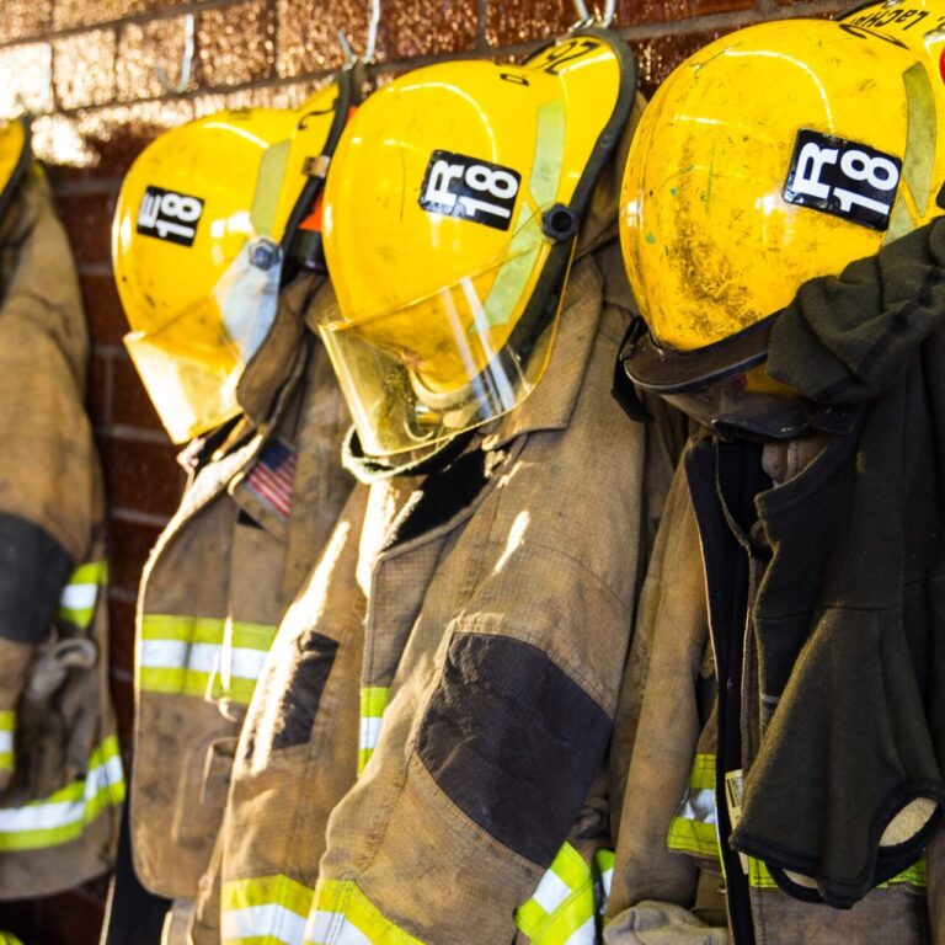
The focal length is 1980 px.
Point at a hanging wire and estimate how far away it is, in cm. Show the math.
Position in the image: (183, 63)
Edge pixels: (170, 94), (192, 14)
Span in the image = √((192 - 170)² + (94 - 14)²) = 83 px
Actual span ≈ 8.7 cm
Depth = focal length × actual span / span in the image = 1980 × 8.7 / 83 = 207.5 cm
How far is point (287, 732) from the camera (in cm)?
164.7
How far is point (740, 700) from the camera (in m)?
1.354
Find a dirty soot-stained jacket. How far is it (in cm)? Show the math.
Position in the image: (229, 591)
Edge pixels: (145, 881), (318, 281)
Span in the image = √((318 - 145)² + (881 - 281)²) = 624 px
Actual span ≈ 57.9 cm
Depth = focal length × actual span / span in the image = 1980 × 57.9 / 624 = 183.7 cm
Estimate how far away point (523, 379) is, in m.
1.547
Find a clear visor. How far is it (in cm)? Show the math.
Position in the image: (446, 356)
Edge pixels: (350, 407), (566, 279)
Span in the image = √((566 - 350)² + (407 - 279)²) = 251 px
Actual span ≈ 20.0 cm
Depth = focal length × actual span / span in the image = 1980 × 20.0 / 251 = 157.8 cm
